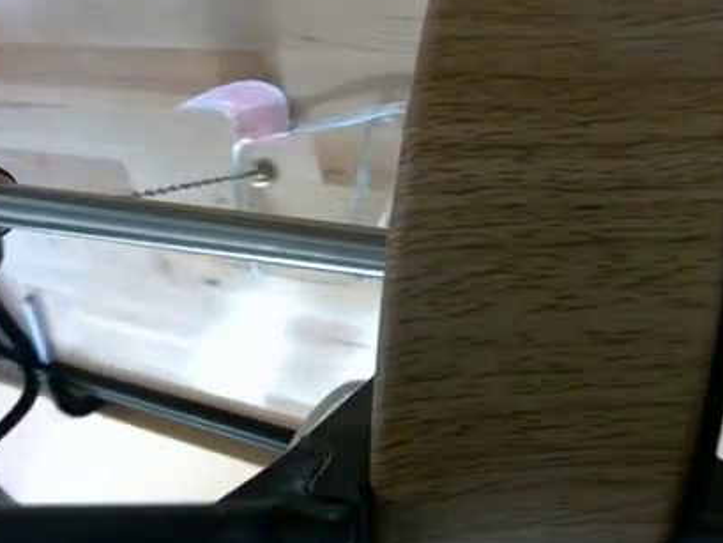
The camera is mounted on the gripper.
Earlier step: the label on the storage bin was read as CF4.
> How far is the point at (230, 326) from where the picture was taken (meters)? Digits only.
0.563
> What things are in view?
Wood-grain piece, metal rod, clear parts, pink piece, twisted wire or chain, black parts, dark cable
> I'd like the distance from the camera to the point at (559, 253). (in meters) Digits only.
0.062
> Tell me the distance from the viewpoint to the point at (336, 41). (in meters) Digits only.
0.331
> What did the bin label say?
The bin label said CF4.
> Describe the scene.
A large wood-grain piece fills the right side of the view, close to the camera. To the left, a metal rod crosses in front of a pale wooden surface with clear plastic-looking parts, a pink piece and a twisted wire or thin chain. Black parts and a dark cable sit along the lower and left edges.
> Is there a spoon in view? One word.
No
